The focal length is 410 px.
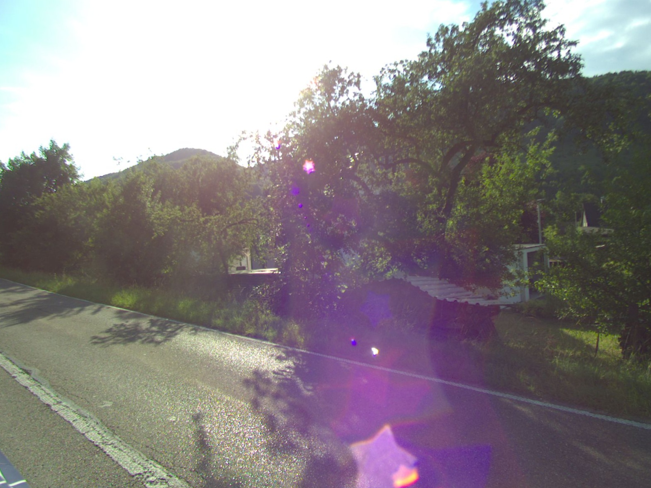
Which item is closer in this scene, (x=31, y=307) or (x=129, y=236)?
(x=31, y=307)

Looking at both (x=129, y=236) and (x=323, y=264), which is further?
(x=129, y=236)

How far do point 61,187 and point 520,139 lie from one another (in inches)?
1169

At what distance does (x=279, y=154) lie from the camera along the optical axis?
37.7 ft

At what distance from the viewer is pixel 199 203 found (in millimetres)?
20864

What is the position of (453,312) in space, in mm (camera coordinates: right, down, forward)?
(2414, 1266, 7904)

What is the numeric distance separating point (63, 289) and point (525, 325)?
1534 cm

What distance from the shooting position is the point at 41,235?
24095 millimetres

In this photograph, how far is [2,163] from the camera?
1065 inches

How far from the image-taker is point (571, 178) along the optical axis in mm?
5833

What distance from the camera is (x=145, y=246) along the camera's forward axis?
16.8 metres

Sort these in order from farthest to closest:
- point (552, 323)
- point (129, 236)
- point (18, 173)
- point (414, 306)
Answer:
point (18, 173)
point (129, 236)
point (552, 323)
point (414, 306)

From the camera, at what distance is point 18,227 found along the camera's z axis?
86.2ft

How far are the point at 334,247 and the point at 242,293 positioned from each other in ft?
15.1

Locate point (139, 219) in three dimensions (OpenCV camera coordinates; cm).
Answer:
(-769, -100, 1686)

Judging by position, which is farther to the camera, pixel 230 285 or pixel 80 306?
pixel 230 285

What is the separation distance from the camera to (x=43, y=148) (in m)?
29.0

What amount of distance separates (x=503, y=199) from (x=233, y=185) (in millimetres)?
14174

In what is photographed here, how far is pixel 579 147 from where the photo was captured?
8.01 m

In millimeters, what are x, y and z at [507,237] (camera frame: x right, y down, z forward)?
(4616, -169, 10661)

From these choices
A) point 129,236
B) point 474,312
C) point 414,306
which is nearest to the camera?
point 474,312

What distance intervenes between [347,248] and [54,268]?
71.0 ft

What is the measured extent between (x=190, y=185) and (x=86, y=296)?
894 cm
